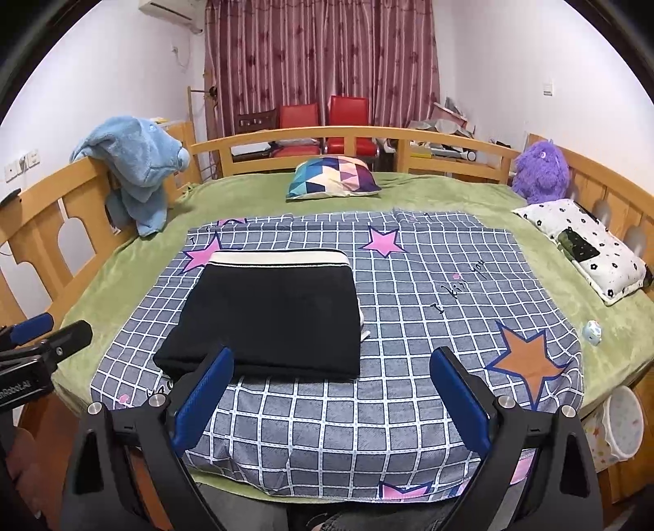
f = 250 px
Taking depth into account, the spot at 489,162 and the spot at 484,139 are 0.58 m apart.
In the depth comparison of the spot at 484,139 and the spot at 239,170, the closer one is the spot at 239,170.
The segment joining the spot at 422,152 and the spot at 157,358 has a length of 2.03 m.
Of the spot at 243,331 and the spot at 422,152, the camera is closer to the spot at 243,331.
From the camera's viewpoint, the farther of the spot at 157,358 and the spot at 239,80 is the spot at 239,80.
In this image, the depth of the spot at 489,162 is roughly 1.31 m.
